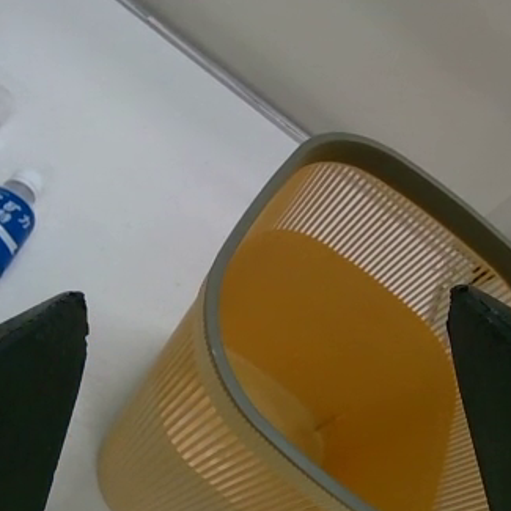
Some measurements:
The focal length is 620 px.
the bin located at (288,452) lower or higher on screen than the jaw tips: Lower.
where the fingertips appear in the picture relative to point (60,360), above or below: Above.
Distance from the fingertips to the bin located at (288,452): 0.164 meters.
